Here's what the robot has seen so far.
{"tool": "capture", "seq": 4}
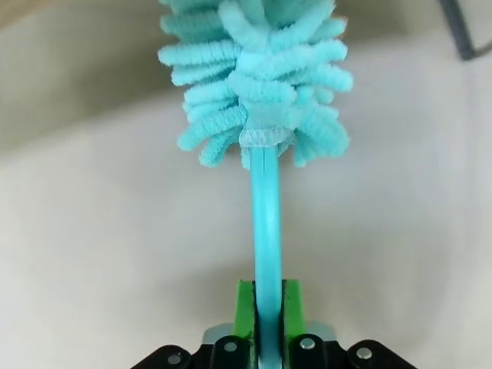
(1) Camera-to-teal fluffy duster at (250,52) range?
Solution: 11.9cm
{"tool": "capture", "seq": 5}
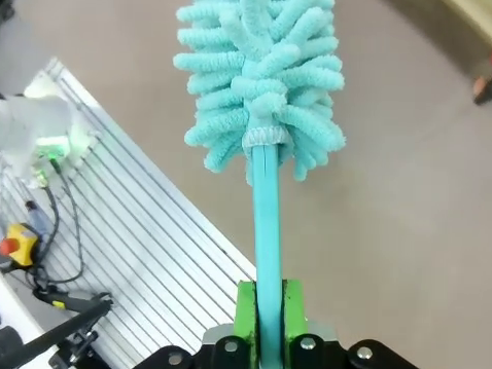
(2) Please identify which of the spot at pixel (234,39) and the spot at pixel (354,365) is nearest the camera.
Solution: the spot at pixel (354,365)
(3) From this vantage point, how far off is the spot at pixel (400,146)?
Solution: 47.4cm
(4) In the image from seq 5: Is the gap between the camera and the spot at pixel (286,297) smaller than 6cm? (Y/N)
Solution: N
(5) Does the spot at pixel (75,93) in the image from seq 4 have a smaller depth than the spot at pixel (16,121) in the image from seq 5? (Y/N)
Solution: Y
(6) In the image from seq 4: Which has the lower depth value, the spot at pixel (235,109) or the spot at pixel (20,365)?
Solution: the spot at pixel (235,109)
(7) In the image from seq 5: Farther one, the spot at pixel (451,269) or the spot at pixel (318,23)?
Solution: the spot at pixel (451,269)
